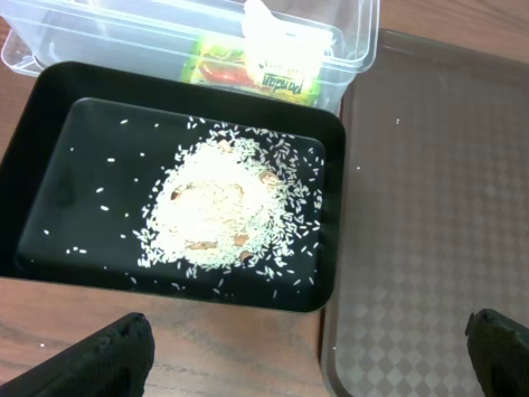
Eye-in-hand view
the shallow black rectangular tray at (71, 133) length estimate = 27.5 centimeters
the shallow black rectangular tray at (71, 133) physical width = 18.8 centimeters
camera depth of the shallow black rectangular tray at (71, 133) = 33.2 centimeters
